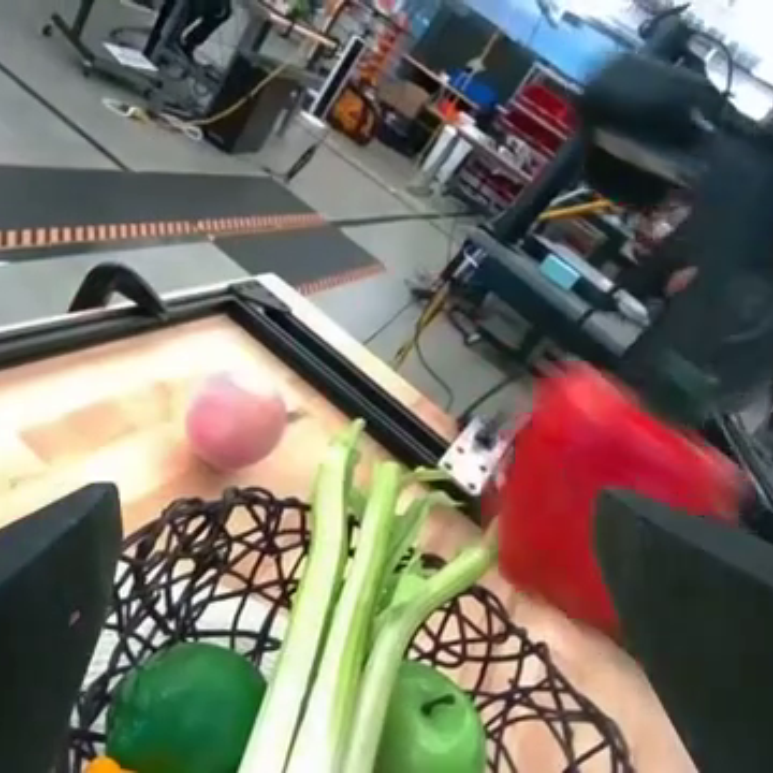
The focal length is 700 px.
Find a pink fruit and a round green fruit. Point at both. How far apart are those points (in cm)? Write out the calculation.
Pink fruit: pixel (237, 411), depth ≈ 50.4 cm
Round green fruit: pixel (185, 701), depth ≈ 29.1 cm
Offset across the image ≈ 11.7 cm
Depth offset = 50.4 - 29.1 = 21.3 cm
Distance = √(offset across the image² + depth offset²) = √(11.7² + 21.3²) = 24.3 cm
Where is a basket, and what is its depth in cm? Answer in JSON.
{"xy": [174, 608], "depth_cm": 36.8}
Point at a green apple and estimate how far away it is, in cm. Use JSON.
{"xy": [432, 741], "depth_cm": 31.8}
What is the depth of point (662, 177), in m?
0.260
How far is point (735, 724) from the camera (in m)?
0.077
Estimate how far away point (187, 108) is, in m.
4.020
